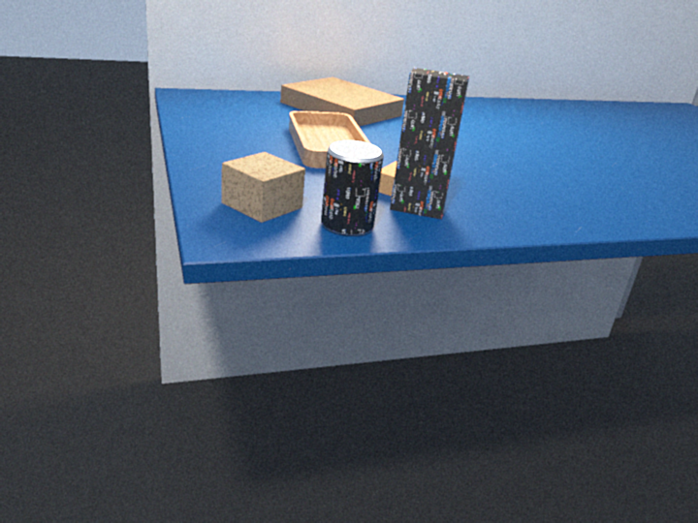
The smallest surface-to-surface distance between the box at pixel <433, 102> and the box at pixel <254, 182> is 12.9 centimeters.
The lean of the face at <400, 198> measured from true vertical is 0°.
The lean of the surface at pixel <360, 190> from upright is 0°.
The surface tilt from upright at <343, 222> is 0°.
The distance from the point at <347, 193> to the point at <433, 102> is 17.6 centimeters.
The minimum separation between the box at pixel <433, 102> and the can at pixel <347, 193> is 5.5 centimeters.
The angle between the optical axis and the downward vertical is 62°.
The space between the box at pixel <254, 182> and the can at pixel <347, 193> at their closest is 4.1 centimeters.
